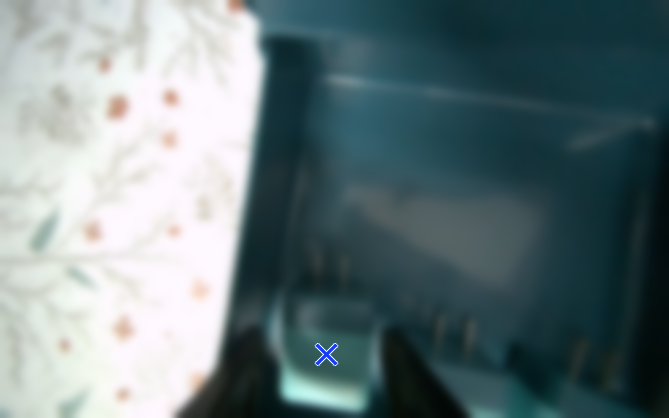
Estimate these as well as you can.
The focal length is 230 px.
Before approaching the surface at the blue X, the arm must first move 0.000 metres to the left and 0.008 metres down.
